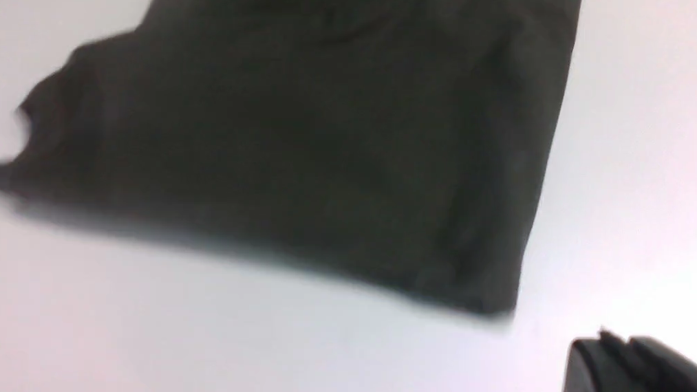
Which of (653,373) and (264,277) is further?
(264,277)

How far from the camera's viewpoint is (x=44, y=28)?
20.62 inches

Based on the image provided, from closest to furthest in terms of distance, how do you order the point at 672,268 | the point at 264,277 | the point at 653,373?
the point at 653,373 < the point at 672,268 < the point at 264,277

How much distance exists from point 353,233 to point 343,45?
0.138m

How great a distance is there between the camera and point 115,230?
0.443 m

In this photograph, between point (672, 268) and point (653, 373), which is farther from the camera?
point (672, 268)

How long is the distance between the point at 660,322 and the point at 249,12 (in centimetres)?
34.8

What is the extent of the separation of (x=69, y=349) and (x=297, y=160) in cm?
19.4

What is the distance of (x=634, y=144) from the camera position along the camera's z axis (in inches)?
14.83

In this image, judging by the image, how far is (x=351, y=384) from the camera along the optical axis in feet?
1.195

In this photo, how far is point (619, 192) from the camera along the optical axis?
1.207ft

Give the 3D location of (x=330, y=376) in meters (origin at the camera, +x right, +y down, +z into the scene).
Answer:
(-0.011, 0.108, 0.369)

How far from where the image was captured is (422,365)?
0.358 metres

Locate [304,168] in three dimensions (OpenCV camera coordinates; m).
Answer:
(-0.029, -0.018, 0.415)

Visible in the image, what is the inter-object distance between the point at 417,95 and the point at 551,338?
17.7 centimetres

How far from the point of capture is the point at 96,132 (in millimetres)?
475

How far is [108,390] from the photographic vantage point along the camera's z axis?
401 millimetres

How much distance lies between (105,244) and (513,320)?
0.279 metres

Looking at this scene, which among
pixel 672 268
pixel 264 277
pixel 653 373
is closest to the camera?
pixel 653 373

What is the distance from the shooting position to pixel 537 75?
397 mm

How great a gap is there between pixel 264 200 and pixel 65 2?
0.258m

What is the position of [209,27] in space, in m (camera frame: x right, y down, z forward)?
(-0.103, -0.125, 0.480)
